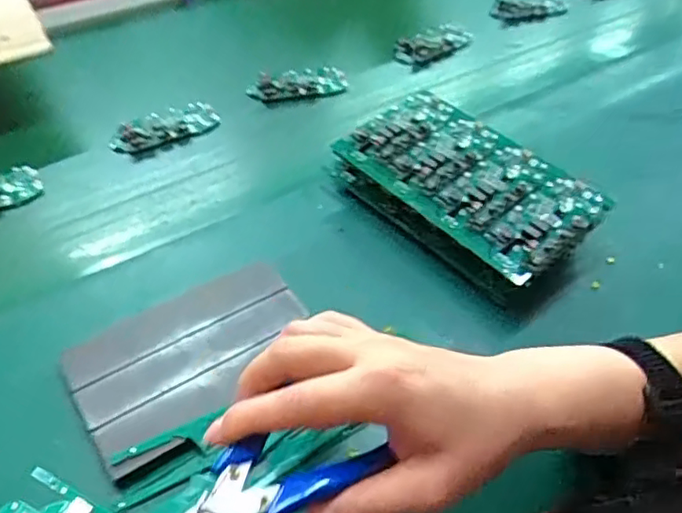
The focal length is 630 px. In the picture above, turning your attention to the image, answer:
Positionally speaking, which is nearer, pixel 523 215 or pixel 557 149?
pixel 523 215

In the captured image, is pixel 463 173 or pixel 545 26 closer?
pixel 463 173

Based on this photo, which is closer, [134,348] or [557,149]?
[134,348]

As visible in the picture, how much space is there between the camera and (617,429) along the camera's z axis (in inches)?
11.84

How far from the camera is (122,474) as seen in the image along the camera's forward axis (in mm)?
342

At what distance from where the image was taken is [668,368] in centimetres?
31.6

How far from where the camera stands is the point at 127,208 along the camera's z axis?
51.0 centimetres

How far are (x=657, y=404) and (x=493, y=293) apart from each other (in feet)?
0.495

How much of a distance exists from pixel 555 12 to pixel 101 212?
553 millimetres

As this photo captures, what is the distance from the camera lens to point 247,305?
1.376 ft

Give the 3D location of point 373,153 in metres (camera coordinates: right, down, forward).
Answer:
(0.025, -0.080, 0.487)

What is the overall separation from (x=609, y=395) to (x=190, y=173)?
1.246ft

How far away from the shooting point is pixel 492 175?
0.469m

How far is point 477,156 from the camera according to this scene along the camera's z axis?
482mm

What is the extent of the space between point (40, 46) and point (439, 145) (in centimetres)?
34.9

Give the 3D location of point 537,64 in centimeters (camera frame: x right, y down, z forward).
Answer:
(21.2, -20.7, 67.4)

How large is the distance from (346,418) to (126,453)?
0.492ft

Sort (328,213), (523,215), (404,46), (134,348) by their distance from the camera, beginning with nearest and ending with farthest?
1. (134,348)
2. (523,215)
3. (328,213)
4. (404,46)

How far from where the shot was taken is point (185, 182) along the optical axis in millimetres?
531

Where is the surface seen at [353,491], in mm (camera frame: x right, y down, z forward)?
(5, 99, 265)

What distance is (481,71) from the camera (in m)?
0.667

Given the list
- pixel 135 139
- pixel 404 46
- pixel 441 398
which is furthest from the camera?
pixel 404 46

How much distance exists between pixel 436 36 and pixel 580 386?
494mm
